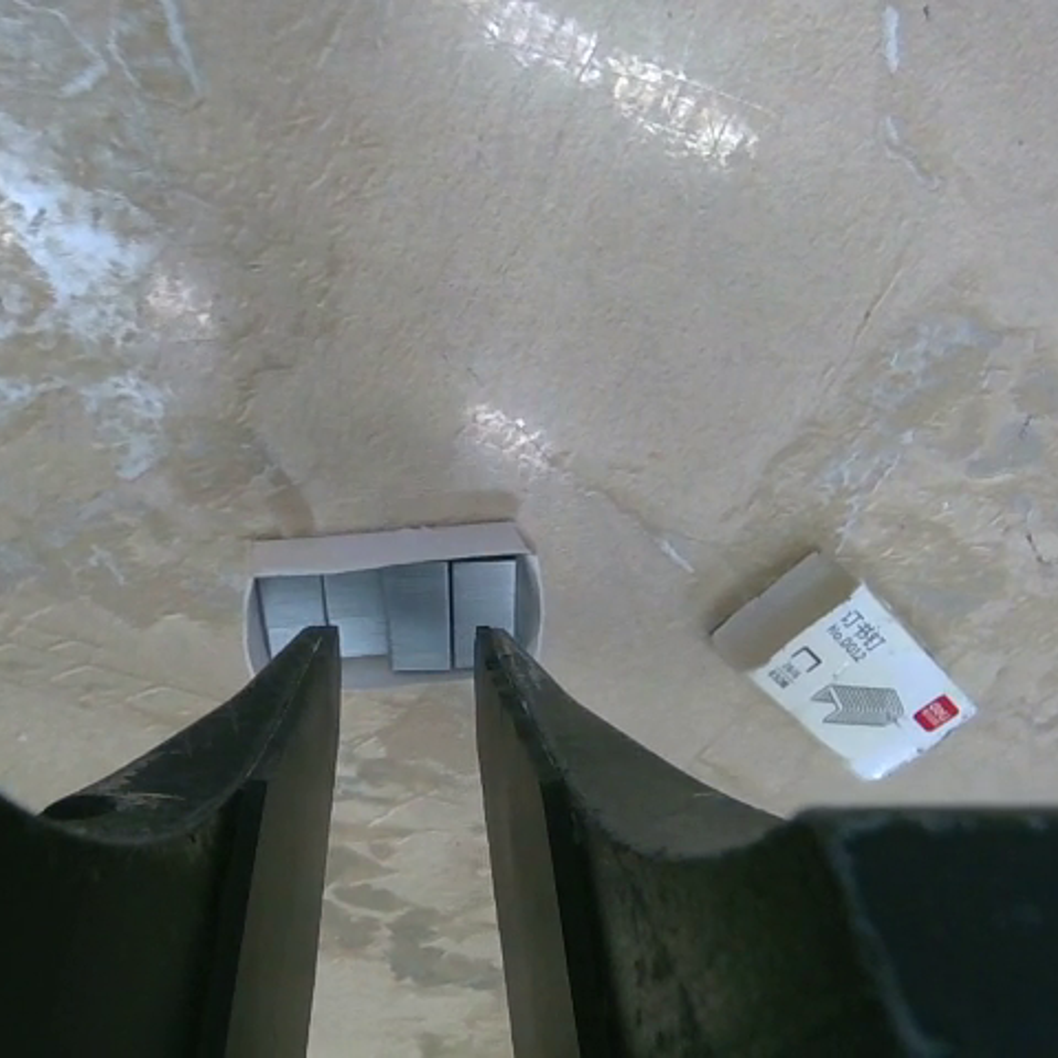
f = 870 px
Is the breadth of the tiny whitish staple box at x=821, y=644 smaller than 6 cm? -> yes
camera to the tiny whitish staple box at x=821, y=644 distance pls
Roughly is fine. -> 18 cm
